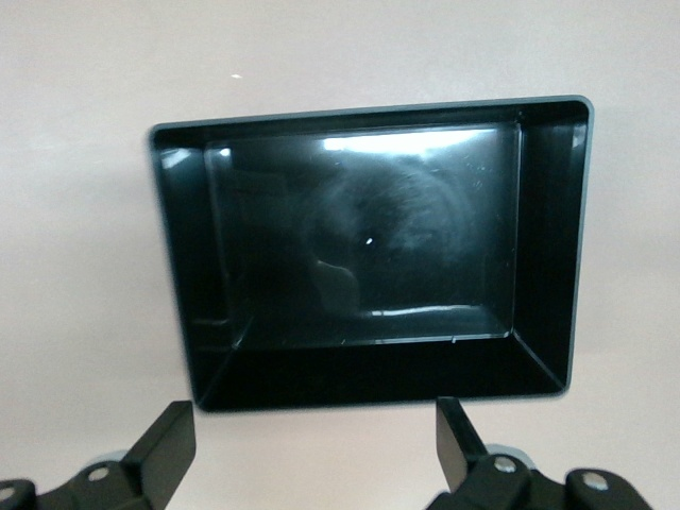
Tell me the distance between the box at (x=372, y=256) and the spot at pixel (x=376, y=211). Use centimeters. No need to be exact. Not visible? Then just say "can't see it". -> I'd say 5cm.
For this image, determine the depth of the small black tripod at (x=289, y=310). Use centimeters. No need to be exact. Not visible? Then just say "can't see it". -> can't see it
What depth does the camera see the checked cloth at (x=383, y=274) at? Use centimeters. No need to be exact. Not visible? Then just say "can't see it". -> can't see it
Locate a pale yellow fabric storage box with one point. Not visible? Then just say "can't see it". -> can't see it
